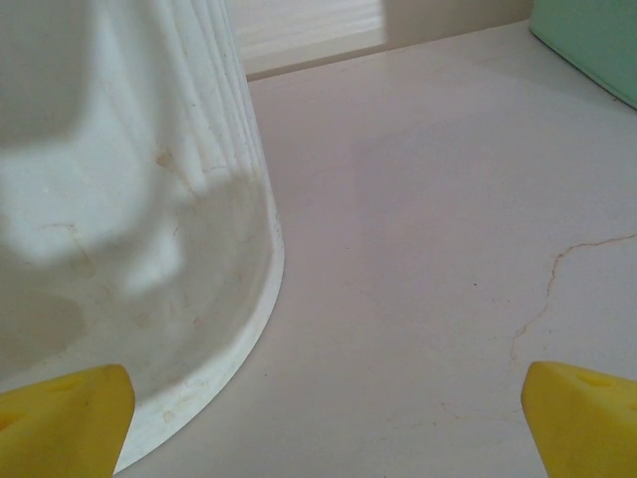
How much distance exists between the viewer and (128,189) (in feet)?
0.316

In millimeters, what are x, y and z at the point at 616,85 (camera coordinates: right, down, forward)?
(205, -105, 267)

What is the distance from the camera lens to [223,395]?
16.8cm

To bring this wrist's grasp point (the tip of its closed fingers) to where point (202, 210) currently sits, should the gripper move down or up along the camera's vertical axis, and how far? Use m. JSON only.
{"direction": "up", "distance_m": 0.044}

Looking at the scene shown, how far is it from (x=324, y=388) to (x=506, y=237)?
12.0 centimetres

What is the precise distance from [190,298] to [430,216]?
0.470 ft

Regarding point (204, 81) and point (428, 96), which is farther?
point (428, 96)

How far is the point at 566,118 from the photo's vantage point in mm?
264

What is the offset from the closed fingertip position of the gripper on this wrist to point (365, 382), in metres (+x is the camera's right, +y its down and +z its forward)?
(0.018, 0.025, 0.068)

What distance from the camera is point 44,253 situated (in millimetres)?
86

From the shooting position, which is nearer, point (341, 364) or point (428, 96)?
point (341, 364)

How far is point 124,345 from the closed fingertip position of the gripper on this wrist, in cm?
6.3

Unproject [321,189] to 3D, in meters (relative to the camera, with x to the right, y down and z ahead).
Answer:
(0.002, -0.032, 0.256)

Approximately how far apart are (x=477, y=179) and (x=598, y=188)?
63 millimetres

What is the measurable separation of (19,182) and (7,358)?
46mm

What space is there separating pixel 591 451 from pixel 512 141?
8.91 inches

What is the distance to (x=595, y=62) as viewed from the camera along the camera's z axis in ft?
0.923

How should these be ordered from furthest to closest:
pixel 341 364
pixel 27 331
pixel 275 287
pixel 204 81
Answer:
pixel 275 287, pixel 341 364, pixel 204 81, pixel 27 331

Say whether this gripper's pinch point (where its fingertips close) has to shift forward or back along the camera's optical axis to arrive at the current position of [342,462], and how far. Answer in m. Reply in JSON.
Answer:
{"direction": "forward", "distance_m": 0.048}

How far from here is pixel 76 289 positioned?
95mm

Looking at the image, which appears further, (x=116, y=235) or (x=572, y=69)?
(x=572, y=69)

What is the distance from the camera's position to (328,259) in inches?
8.36

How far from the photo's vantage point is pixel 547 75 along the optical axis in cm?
30.8

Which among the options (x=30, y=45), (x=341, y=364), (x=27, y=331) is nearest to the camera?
(x=30, y=45)

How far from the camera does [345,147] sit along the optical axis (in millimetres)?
286

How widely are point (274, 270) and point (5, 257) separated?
0.122 m

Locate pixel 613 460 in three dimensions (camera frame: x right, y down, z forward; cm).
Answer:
(5.0, 3.8, 6.6)
